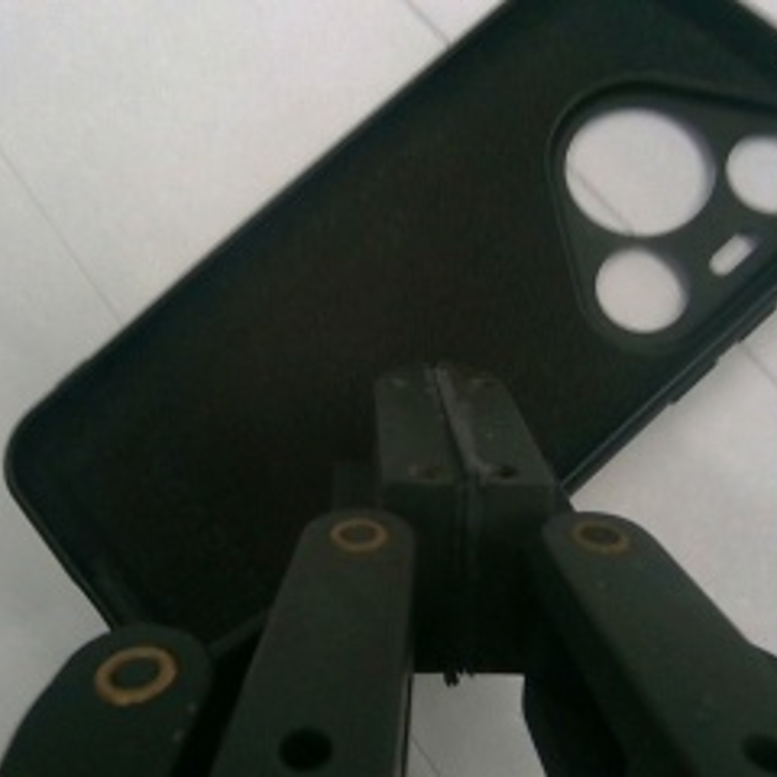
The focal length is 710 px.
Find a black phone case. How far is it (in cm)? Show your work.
Position in the image: (422, 254)
Endpoints: (320, 159), (588, 471)
Apparent size = √((588 - 320)² + (471 - 159)²) = 411 px
Physical size ≈ 8.3 cm
Distance from the camera = focal length · physical size / apparent size = 710 · 8.3 / 411 = 14.3 cm
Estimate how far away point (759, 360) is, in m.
0.13
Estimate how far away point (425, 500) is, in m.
0.08
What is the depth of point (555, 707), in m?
0.07
